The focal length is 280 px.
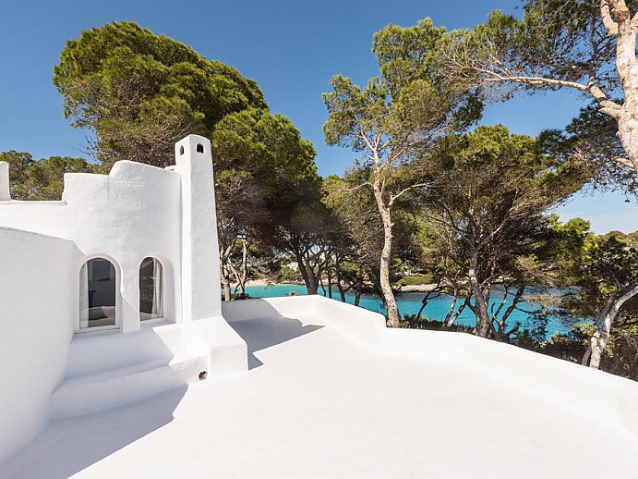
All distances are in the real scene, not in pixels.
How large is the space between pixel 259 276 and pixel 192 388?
18.2 metres

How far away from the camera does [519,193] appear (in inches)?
455

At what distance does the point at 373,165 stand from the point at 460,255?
23.2 ft

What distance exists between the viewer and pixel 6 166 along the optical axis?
626 centimetres

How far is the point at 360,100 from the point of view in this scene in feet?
37.3

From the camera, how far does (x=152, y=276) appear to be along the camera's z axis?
6724 millimetres

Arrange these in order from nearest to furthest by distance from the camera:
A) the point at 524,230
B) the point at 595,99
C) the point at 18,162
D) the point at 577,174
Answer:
the point at 595,99 < the point at 577,174 < the point at 524,230 < the point at 18,162

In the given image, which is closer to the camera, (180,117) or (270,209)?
(180,117)

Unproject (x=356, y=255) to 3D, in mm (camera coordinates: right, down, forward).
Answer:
(2283, 964, 16694)

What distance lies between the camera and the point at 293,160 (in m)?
12.8

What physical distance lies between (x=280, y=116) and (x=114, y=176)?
831cm

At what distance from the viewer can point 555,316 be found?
14464mm

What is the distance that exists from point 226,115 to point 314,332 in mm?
9356

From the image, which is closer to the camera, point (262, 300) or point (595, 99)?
point (595, 99)

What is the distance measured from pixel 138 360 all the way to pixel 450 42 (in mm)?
12871

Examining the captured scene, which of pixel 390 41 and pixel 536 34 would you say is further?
pixel 390 41

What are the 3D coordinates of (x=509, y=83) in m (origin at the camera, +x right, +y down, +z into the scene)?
(6.28, -5.11, 9.16)

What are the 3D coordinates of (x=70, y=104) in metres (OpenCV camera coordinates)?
(-8.95, -4.85, 10.49)

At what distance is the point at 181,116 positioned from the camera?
33.0 feet

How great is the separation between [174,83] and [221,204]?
15.5ft

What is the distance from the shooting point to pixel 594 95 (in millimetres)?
7801

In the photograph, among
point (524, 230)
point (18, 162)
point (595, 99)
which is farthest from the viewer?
point (18, 162)

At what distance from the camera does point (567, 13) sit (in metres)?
8.44
